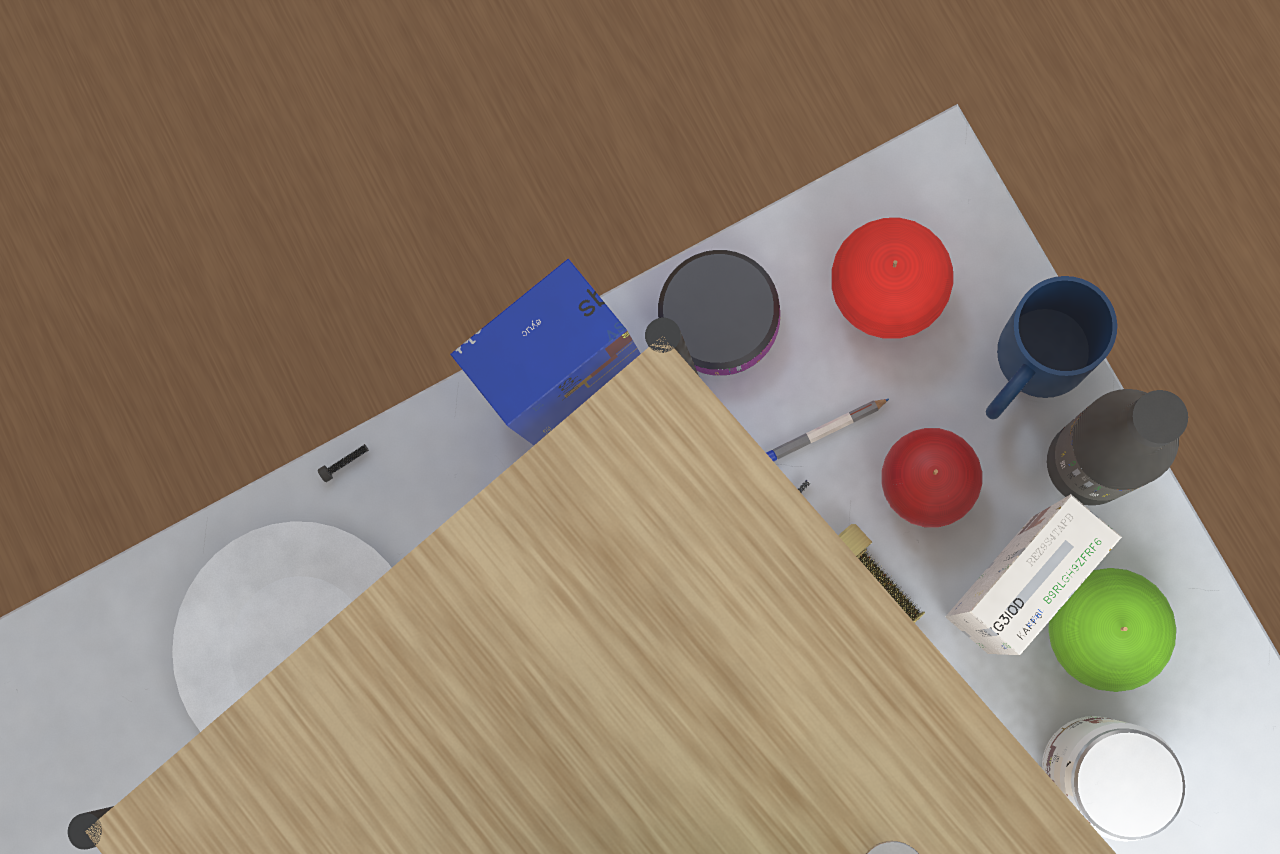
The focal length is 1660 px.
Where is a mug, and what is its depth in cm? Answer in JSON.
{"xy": [1055, 339], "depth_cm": 115.8}
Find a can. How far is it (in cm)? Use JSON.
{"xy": [722, 310], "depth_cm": 115.3}
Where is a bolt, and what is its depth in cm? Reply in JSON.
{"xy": [341, 463], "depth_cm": 119.4}
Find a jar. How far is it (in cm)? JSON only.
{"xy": [1116, 776], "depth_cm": 99.7}
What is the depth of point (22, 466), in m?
2.09
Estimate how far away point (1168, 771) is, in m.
0.99
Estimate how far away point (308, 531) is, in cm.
118.4
